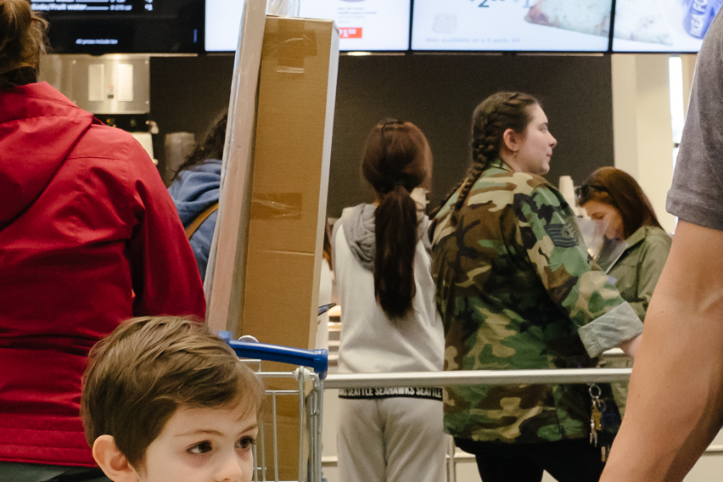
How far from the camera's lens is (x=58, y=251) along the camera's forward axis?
256 cm

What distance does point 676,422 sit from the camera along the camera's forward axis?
1.36m

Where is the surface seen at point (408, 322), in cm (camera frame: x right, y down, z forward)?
(16, 27, 460)

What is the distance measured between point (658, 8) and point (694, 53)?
0.67 m

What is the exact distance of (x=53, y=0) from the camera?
6694 mm

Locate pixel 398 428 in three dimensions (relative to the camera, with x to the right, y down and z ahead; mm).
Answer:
(120, 613, 4500)

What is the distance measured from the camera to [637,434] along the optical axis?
4.49 feet

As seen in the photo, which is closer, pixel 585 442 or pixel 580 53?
pixel 585 442

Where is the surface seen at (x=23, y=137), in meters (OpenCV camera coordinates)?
(-0.62, -0.18, 2.62)

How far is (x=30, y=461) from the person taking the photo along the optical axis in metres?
2.51

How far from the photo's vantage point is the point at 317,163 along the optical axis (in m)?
3.13

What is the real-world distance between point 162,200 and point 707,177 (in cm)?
147

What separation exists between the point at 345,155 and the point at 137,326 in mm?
6891

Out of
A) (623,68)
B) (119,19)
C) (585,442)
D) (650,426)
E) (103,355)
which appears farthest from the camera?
(623,68)

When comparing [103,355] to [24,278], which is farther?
[24,278]

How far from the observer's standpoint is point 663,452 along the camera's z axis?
1.36m

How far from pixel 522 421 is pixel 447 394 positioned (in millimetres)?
521

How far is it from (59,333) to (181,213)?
146 centimetres

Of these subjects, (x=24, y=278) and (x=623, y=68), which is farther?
(x=623, y=68)

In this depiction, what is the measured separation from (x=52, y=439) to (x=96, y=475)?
0.34 ft

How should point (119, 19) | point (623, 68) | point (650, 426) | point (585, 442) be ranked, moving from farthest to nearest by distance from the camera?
1. point (623, 68)
2. point (119, 19)
3. point (585, 442)
4. point (650, 426)

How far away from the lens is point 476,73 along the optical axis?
28.7 ft

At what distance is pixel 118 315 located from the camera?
8.65ft
